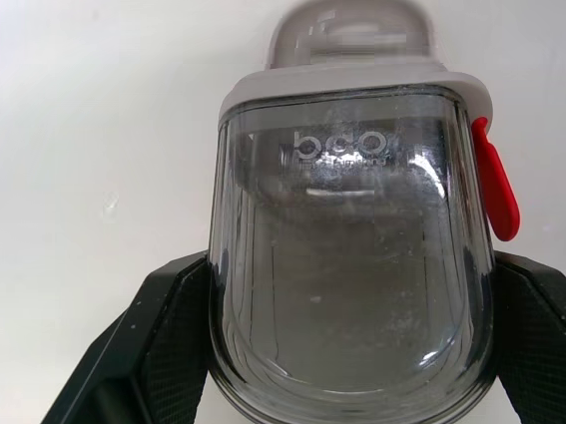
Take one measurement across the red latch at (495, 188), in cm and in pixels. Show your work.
Physical span ~ 3.1 cm
Edges: (473, 122), (512, 238)
Span in pixels = sqrt((512 - 473)**2 + (238 - 122)**2) = 122 px
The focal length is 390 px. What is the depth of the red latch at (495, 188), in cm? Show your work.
Depth = focal length * physical span / span in pixels = 390 * 3.1 / 122 = 9.9 cm
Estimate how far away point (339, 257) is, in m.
0.084
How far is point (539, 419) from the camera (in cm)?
7.0
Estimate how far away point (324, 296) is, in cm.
8.3
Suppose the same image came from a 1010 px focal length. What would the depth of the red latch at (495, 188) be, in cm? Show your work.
Depth = focal length * physical span / span in pixels = 1010 * 3.1 / 122 = 25.7 cm
